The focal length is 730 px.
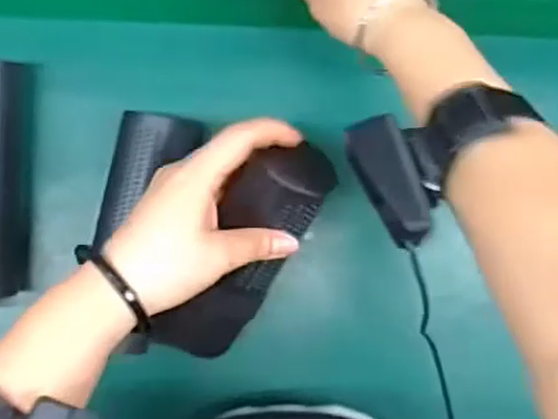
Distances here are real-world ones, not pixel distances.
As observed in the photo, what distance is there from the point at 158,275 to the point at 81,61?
366 millimetres

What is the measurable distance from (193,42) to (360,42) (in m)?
0.284

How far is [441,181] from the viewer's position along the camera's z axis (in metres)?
0.387

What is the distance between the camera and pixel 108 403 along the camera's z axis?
1.803ft

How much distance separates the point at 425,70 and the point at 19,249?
1.028ft

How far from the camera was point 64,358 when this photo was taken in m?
0.359

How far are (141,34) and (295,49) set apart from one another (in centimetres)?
15.1

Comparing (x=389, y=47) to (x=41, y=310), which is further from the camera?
(x=389, y=47)

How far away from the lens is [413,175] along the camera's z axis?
383mm

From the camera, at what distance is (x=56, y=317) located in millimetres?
365

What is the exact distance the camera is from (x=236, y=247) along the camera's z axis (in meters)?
0.410

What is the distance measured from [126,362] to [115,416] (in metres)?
0.039

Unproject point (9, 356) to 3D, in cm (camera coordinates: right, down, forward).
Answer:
(-12.8, 6.9, 35.1)

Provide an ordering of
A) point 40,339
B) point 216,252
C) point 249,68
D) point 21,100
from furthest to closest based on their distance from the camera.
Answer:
point 249,68 > point 21,100 > point 216,252 > point 40,339

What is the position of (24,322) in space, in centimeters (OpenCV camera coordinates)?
(-12.5, 5.5, 36.3)

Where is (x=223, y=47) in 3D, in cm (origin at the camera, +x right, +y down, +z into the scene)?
(-5.2, -15.4, 68.1)

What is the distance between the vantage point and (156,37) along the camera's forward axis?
2.259ft

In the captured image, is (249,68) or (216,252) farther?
(249,68)

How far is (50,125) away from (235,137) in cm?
33.3

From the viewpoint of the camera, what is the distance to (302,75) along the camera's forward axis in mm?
663

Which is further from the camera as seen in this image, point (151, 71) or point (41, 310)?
point (151, 71)

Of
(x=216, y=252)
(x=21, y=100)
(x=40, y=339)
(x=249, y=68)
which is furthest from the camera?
(x=249, y=68)

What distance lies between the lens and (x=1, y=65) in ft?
1.649
